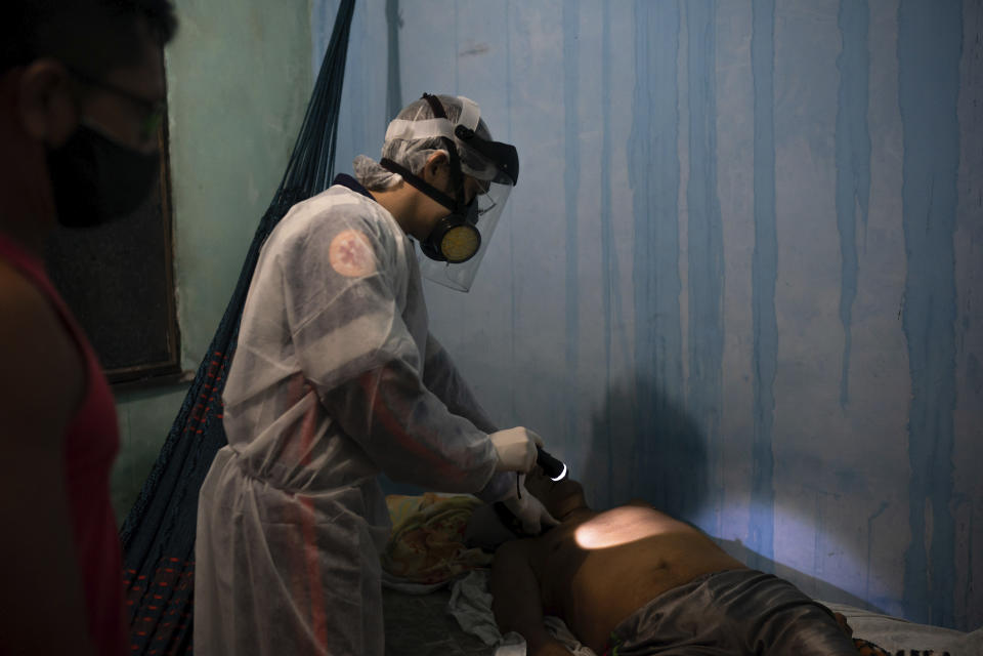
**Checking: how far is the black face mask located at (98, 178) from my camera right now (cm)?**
91.4

